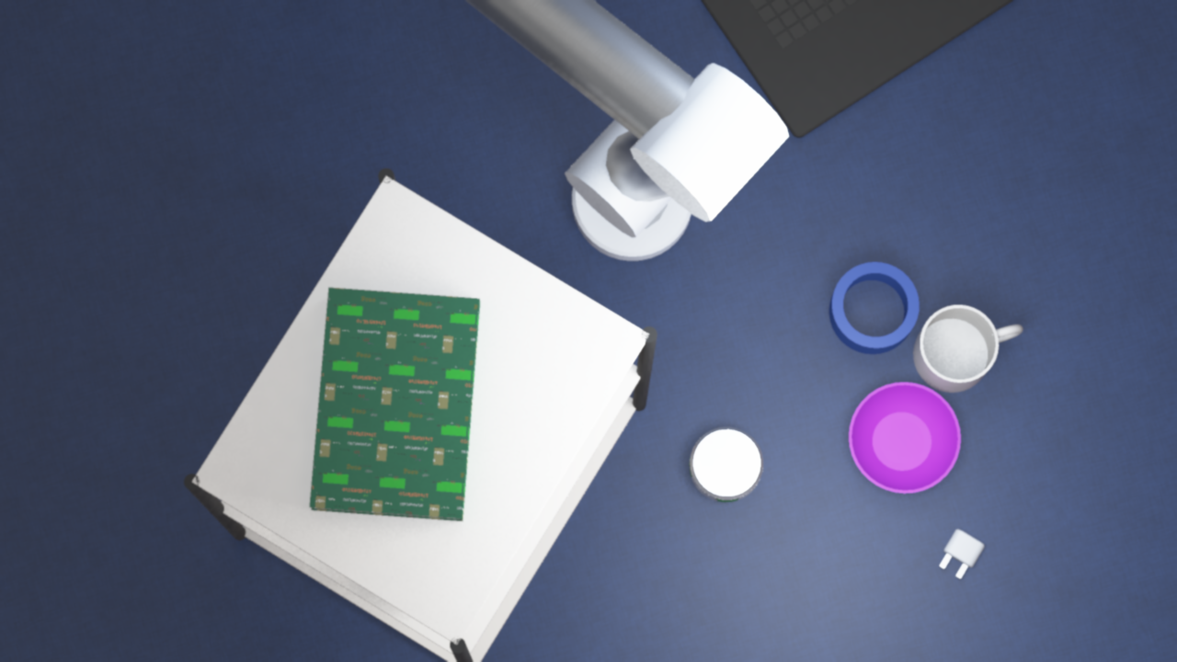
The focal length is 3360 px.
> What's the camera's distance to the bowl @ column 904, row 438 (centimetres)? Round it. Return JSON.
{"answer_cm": 394}
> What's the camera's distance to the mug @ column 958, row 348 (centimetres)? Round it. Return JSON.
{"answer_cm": 395}
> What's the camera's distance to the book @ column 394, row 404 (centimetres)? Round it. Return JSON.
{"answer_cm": 341}
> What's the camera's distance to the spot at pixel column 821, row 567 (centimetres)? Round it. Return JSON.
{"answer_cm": 391}
